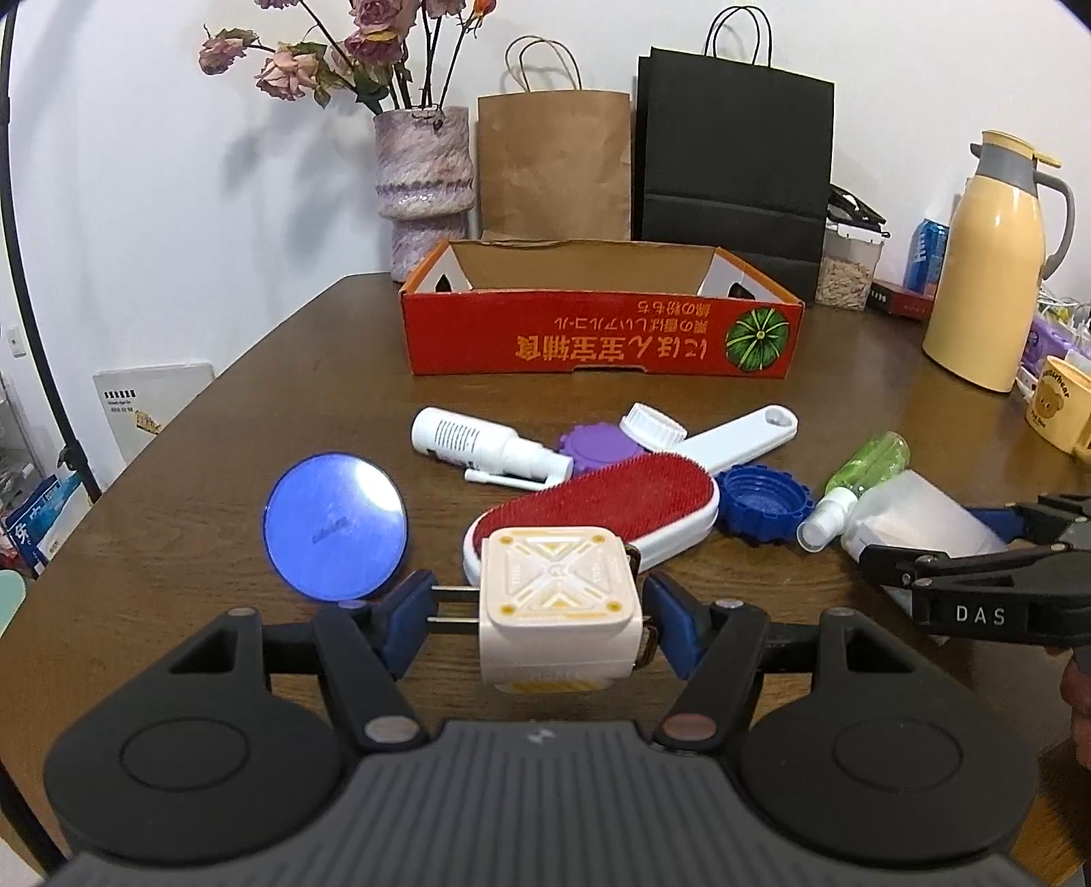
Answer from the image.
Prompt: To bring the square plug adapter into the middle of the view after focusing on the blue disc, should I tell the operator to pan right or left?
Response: right

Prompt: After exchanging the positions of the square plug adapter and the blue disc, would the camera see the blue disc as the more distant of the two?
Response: no

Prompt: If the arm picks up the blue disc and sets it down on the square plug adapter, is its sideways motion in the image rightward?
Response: yes

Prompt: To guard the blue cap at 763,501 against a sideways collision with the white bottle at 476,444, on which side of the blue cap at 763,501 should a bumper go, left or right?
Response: left

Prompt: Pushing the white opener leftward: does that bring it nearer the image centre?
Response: yes

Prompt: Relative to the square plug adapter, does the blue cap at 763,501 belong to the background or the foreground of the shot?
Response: the background

